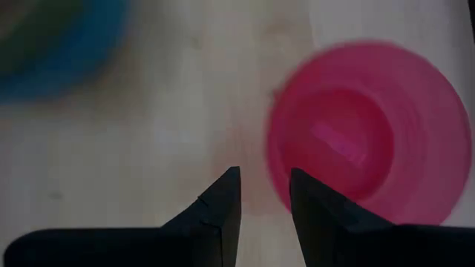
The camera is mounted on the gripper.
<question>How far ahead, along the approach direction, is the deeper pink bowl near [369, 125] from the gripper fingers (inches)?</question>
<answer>about 3.0 inches</answer>
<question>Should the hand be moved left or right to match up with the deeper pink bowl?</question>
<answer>right</answer>
